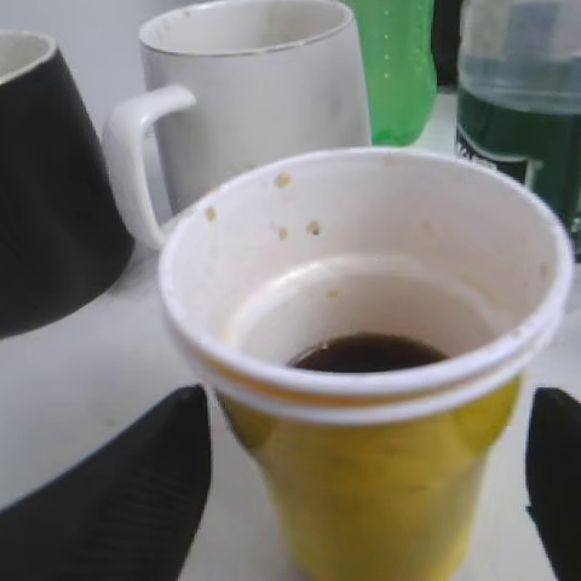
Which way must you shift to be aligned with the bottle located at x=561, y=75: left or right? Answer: Right, I think.
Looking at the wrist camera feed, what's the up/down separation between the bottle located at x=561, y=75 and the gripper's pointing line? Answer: 7 cm up.
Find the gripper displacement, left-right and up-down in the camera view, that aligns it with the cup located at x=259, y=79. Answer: 3 cm to the left and 6 cm up.
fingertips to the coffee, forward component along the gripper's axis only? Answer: 3 cm more.
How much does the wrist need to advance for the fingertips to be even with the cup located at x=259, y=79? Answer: I'd say 11 cm.
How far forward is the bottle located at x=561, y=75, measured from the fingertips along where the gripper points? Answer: Estimated 7 cm.
